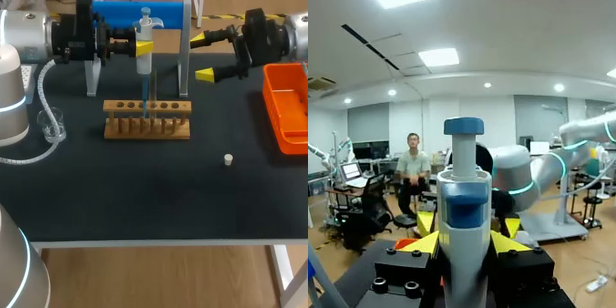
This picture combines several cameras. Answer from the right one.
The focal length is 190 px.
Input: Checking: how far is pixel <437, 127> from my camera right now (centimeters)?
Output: 528.9 centimeters
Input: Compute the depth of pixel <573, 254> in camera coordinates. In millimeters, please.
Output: 1600 millimeters
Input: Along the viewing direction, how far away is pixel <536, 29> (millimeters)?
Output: 2037 millimeters
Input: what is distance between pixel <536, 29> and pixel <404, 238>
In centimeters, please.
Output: 325.3 centimeters
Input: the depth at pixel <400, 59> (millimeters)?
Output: 2911 millimeters
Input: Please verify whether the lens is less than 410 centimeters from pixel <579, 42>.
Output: yep
